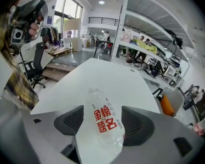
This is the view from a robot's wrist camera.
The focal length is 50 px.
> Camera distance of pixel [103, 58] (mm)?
Approximately 2202 mm.
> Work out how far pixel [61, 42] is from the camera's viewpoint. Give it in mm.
Approximately 2263 mm.
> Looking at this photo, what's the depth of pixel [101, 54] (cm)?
Approximately 283.8 cm.
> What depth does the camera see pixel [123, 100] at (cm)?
Approximately 24.5 cm.
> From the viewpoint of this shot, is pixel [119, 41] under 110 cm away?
Yes.
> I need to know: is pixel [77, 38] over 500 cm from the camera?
No.
